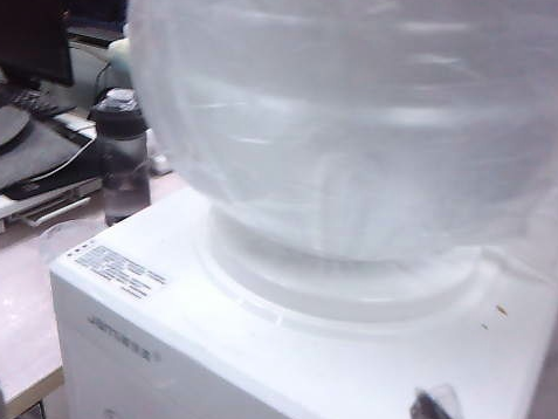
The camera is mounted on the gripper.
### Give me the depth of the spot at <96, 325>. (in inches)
13.8

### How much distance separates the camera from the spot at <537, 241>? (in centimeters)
40.4

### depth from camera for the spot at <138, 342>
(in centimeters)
32.6

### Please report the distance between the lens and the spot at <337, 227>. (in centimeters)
28.4

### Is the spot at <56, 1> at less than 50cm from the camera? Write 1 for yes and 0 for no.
0

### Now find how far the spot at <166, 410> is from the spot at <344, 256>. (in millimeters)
145

